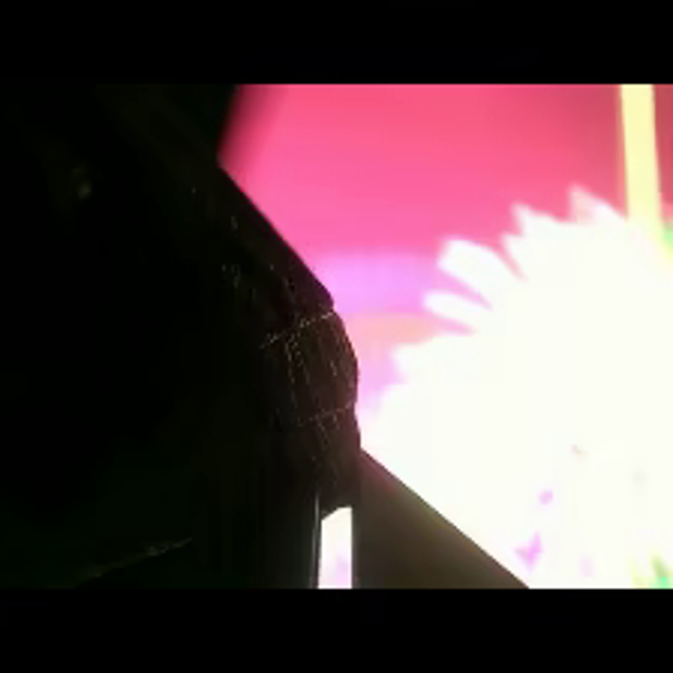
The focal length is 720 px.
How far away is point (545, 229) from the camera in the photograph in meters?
0.504

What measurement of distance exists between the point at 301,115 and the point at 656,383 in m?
0.314

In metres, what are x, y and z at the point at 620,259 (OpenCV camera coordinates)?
(0.221, -0.064, 0.520)

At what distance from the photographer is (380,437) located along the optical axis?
45.3 centimetres

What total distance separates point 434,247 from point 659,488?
0.775 feet

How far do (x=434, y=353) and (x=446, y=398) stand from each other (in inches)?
1.19

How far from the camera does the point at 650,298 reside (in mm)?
524

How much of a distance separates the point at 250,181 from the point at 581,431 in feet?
0.915

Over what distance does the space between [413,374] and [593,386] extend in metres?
0.137

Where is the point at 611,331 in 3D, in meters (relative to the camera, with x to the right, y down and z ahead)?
(0.211, -0.012, 0.512)

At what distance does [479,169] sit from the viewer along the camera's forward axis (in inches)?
19.44

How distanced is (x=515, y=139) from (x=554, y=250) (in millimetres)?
83

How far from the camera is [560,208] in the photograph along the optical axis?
0.508 metres

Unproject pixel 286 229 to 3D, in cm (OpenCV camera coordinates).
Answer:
(-1.7, -7.4, 45.0)

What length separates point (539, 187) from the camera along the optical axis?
0.504 metres

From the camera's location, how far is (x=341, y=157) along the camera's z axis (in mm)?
466

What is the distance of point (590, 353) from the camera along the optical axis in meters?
0.505

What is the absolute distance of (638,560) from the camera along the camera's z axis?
50.1 cm
